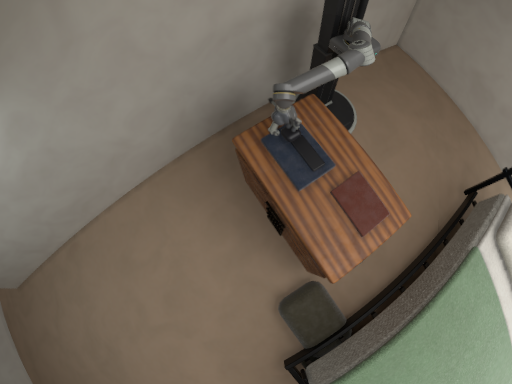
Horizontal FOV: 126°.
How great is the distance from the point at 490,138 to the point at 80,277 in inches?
200.12

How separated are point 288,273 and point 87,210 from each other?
6.369 ft

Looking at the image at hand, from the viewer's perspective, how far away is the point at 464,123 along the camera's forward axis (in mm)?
2053

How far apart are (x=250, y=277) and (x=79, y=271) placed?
1816 millimetres

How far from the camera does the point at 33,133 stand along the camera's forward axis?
2.940 feet

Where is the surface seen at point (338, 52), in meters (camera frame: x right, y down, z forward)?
(0.477, -0.807, 1.126)

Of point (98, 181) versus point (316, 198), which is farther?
point (98, 181)

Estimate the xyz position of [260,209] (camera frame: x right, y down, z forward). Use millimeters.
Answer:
(37, 145, 1933)

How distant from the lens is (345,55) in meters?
0.75

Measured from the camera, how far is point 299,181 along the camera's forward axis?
112.0 centimetres

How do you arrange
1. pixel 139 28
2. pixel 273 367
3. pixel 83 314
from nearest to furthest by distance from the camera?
1. pixel 139 28
2. pixel 273 367
3. pixel 83 314

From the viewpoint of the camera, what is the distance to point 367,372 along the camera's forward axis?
0.90 metres

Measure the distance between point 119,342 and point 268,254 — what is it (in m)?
1.71

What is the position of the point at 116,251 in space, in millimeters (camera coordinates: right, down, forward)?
(-1329, 567, 1901)

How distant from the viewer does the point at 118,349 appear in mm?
1629

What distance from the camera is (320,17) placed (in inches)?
57.84

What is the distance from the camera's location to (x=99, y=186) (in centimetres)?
170.7

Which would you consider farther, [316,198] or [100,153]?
[100,153]

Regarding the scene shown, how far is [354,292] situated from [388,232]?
0.90 metres

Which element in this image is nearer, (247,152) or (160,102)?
(247,152)

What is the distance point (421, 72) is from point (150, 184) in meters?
3.57

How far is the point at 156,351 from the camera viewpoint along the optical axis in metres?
1.63

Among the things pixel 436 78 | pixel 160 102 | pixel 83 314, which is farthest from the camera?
pixel 436 78
